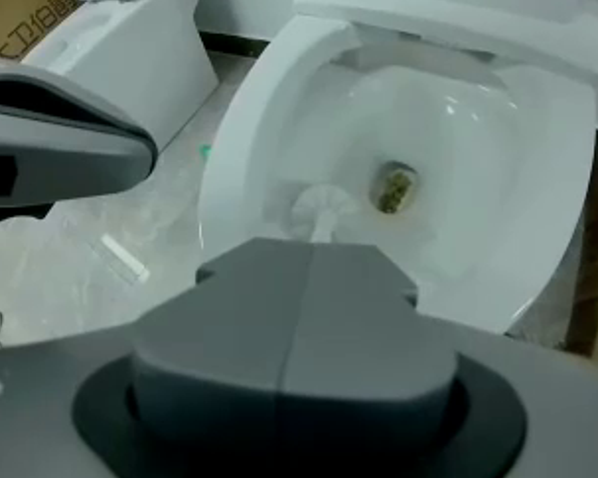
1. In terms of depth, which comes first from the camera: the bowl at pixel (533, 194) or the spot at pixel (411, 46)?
the bowl at pixel (533, 194)
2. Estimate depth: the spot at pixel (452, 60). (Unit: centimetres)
32.8 cm
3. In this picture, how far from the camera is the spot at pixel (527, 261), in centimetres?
20.6 cm
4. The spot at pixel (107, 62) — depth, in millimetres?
525 mm
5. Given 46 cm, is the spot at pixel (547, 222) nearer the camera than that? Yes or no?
yes
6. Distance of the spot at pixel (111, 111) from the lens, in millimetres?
122 mm
